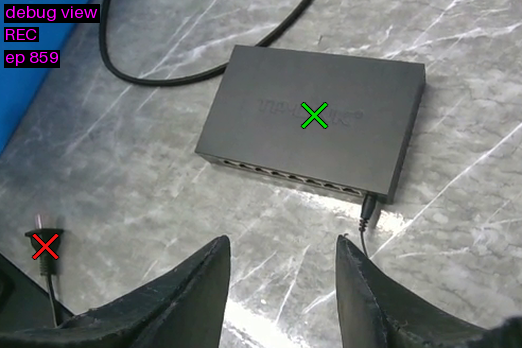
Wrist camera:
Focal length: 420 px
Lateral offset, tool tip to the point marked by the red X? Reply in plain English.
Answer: The side-to-side move that centers the gripper on the point marked by the red X is 22.0 centimetres left.
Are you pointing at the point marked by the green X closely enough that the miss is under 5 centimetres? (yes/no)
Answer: no
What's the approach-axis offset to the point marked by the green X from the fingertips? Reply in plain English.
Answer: The forward distance from the fingertips along the approach axis to the point marked by the green X is 16.4 centimetres.
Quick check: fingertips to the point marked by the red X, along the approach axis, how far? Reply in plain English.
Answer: Projected onto the approach axis, the distance from the fingertips to the point marked by the red X comes to 12.1 centimetres.
